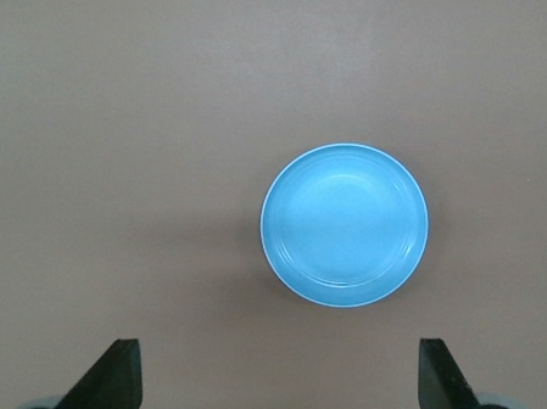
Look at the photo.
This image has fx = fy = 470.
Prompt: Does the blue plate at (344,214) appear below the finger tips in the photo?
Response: No.

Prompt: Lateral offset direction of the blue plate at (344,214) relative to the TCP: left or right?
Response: Right.

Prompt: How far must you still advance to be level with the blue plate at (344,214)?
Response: About 16.0 in.

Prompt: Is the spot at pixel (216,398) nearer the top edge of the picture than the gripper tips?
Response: No.

